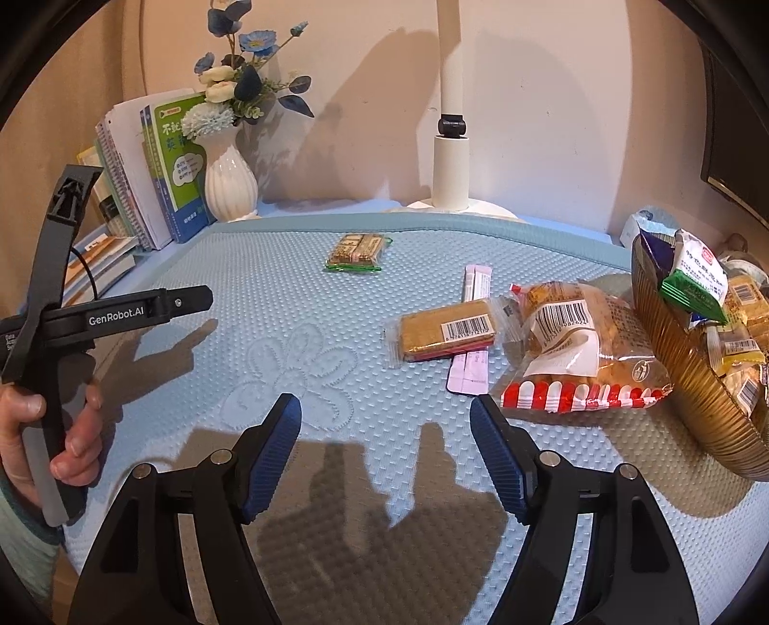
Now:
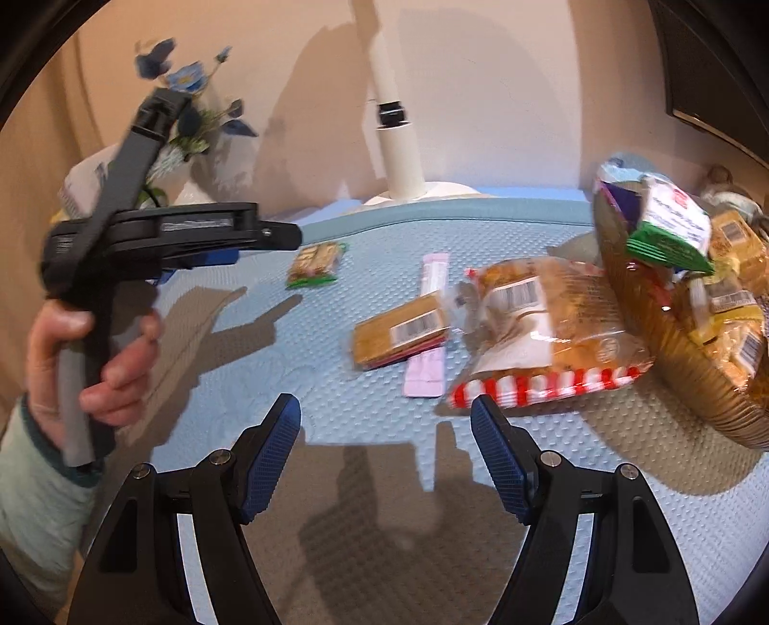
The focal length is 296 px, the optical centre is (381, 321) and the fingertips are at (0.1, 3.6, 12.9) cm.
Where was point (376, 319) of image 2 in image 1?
[424, 314]
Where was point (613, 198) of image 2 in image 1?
[648, 245]
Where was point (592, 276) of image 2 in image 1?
[628, 308]
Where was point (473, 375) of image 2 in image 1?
[525, 377]
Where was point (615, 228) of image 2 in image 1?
[652, 270]
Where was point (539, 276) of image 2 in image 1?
[585, 300]
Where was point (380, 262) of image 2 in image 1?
[424, 263]
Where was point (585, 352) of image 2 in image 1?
[621, 371]
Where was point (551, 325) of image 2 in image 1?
[597, 342]
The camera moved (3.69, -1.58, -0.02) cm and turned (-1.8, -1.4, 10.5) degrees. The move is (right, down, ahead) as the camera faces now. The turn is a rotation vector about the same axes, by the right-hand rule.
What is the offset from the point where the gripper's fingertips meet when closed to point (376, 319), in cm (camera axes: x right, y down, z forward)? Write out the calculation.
In image 1: (424, 314)
Lens distortion: small
Without the rotation = (424, 314) rotated by (1.8, 1.4, -10.5) degrees = (429, 296)
Parallax in x = 429 - 376 = 53 px
Pixels from centre = 429 - 381 = 48 px
Depth = (focal length * move right - pixels from centre * move ahead) / parallax = (296 * 3.69 - 48 * (-0.02)) / 53 = (1092.24 - (-0.96)) / 53 = 1093.2 / 53 = 20.6 cm
Right of the camera = (x - centre x) * depth / focal length = (376 - 381) * 20.6 / 296 = -0.3 cm
Down from the camera = (y - centre y) * depth / focal length = (319 - 321) * 20.6 / 296 = -0.1 cm
From the fingertips = (right, down, depth) - fingertips = (-0.3, -0.1, 20.6) - (0.1, 3.6, 12.9) = (-0.4, -3.7, 7.7) cm
Between the fingers? no
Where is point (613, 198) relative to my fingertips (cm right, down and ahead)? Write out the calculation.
In image 1: (648, 245)
Lens distortion: too large to triangulate
Depth: about 14.6 cm
Right of the camera: about 16.2 cm
Down from the camera: about -8.6 cm
From the fingertips = (right, down, depth) - fingertips = (16.2, -8.6, 14.6) - (0.1, 3.6, 12.9) = (16.1, -12.2, 1.7) cm
Between the fingers? no
